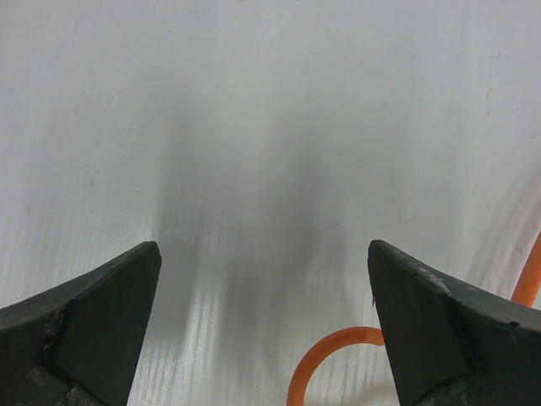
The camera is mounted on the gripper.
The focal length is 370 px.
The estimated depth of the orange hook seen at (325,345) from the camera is 17.0 centimetres.
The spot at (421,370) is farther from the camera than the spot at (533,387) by 3.9 centimetres.
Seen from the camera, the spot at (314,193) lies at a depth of 18.0 centimetres.
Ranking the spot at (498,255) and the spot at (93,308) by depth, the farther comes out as the spot at (498,255).
